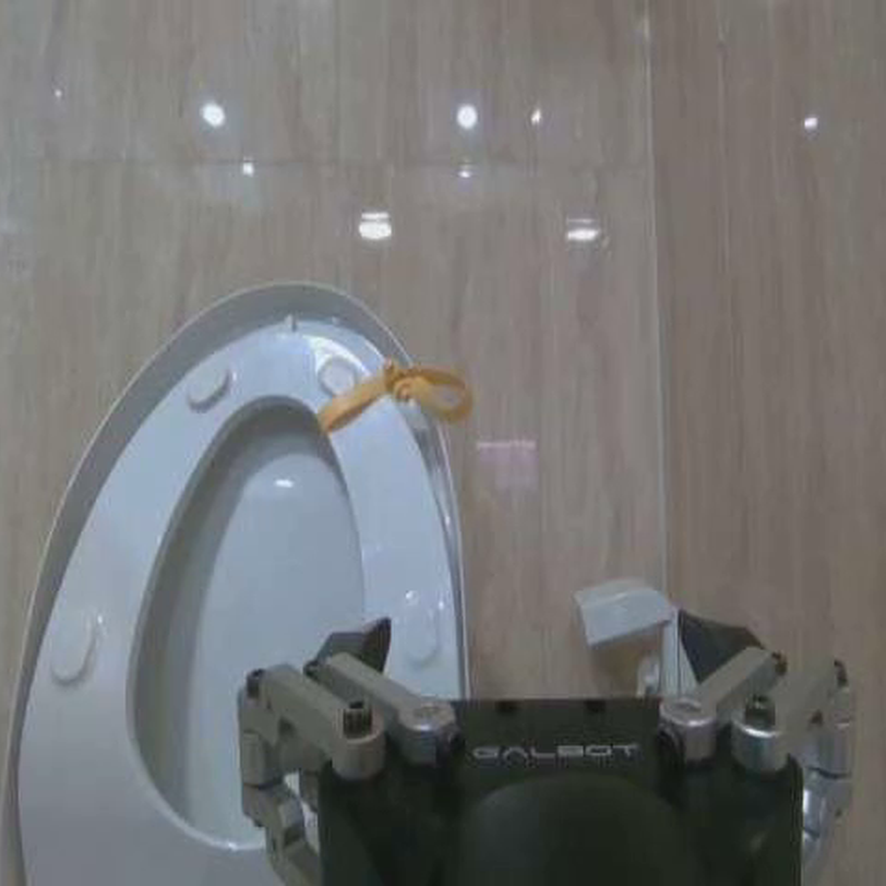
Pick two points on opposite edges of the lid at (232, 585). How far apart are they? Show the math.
Real size ≈ 40.5 cm
Endpoints: (37, 585), (460, 585)
Size in pixels = 460 - 37 = 423 px
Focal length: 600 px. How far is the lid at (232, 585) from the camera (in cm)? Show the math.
Depth = focal length * real size / size in pixels = 600 * 40.5 / 423 = 57.4 cm
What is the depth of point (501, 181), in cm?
95.2
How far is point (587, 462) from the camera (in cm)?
93.1
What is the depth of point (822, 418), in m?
0.504
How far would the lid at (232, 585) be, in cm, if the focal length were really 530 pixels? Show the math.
Depth = focal length * real size / size in pixels = 530 * 40.5 / 423 = 50.7 cm
